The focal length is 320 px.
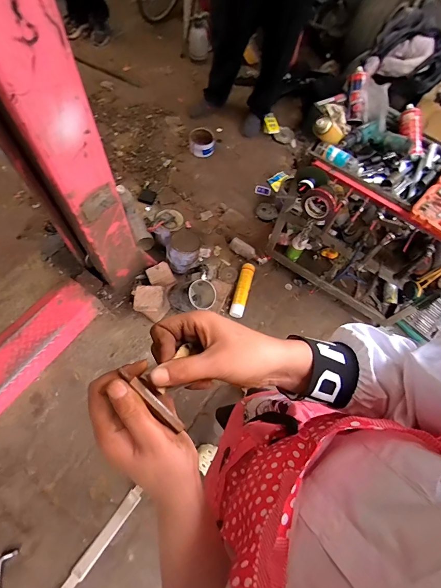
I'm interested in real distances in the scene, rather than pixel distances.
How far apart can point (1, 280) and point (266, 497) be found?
65.48 inches

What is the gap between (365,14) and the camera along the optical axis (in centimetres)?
180.8

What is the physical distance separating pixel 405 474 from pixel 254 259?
153.7cm

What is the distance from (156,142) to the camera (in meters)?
1.957

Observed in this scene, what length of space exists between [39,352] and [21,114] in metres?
1.037

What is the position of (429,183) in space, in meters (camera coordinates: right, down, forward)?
(0.695, -0.368, 1.064)

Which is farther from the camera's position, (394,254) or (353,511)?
(394,254)

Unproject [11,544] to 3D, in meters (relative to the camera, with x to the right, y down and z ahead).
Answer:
(-0.774, 0.927, 1.186)

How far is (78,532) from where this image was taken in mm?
1255

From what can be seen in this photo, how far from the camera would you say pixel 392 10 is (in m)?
1.694

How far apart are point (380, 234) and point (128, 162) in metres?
1.518

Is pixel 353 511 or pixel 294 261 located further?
pixel 294 261

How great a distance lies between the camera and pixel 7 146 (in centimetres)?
95.2

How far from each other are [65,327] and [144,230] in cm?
59.3

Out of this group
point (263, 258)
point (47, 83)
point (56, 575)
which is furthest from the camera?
point (263, 258)

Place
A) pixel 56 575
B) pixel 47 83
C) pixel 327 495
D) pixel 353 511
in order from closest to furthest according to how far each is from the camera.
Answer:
pixel 353 511
pixel 327 495
pixel 47 83
pixel 56 575

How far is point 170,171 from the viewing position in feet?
6.226

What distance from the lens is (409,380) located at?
0.321 metres

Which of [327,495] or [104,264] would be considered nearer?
[327,495]

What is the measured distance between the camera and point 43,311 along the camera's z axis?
147.7 cm

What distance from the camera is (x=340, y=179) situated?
1.032m

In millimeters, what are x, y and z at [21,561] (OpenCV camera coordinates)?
(-729, 978, 1171)

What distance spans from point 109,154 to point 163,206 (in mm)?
505
